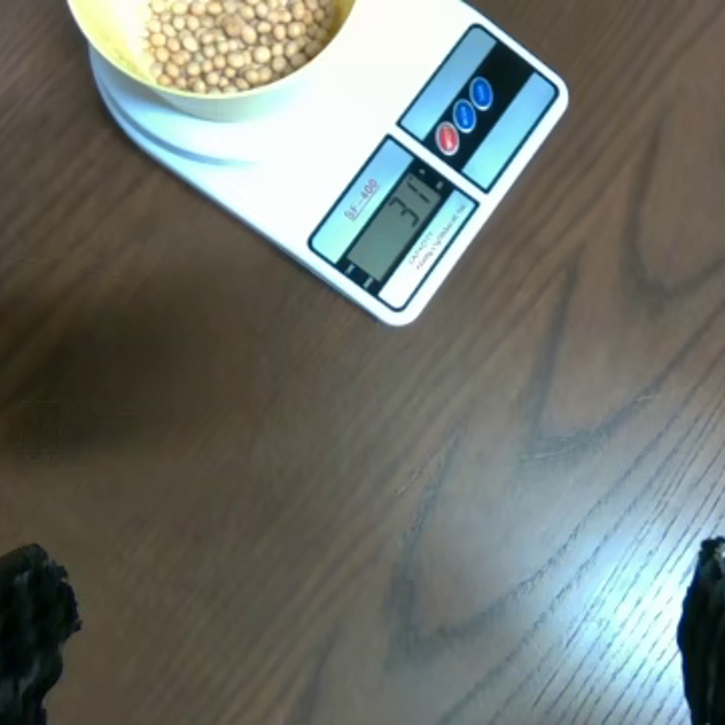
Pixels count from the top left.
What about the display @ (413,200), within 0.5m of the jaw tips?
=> Yes
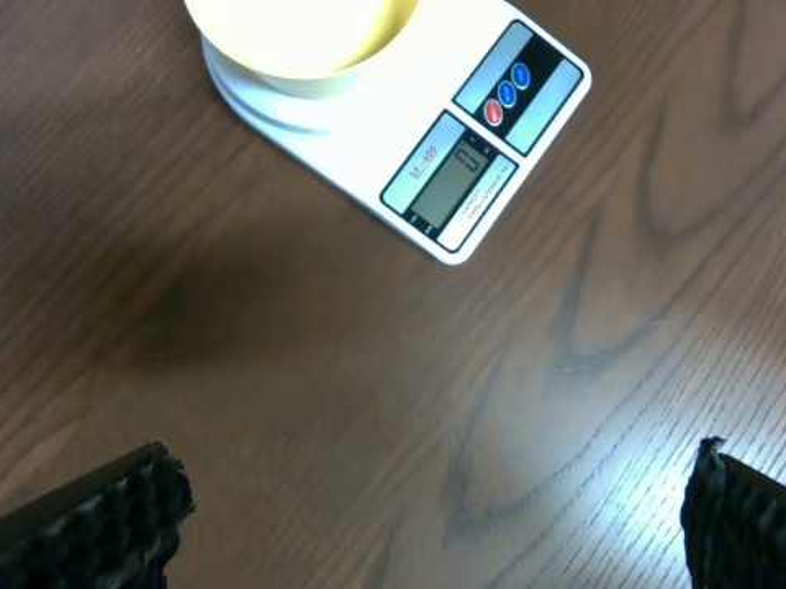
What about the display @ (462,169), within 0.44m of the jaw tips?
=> Yes
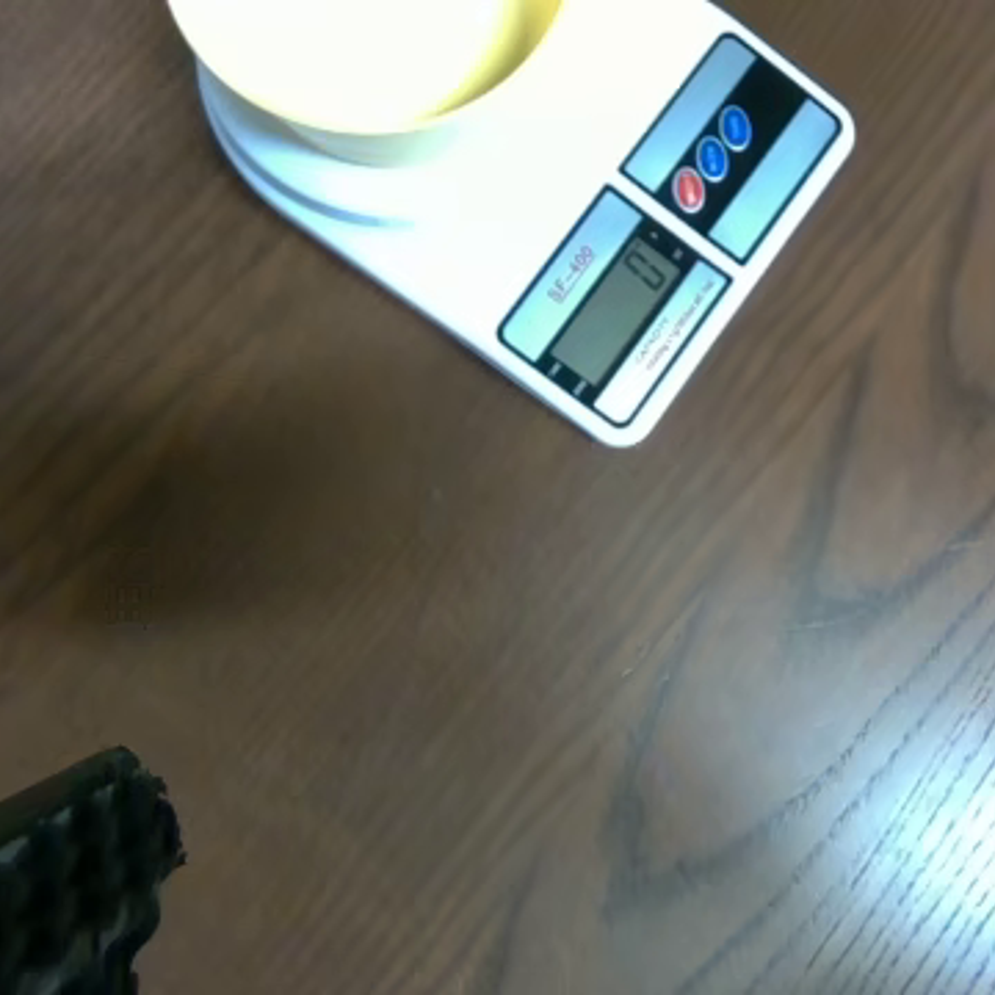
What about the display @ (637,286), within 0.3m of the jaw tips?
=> Yes
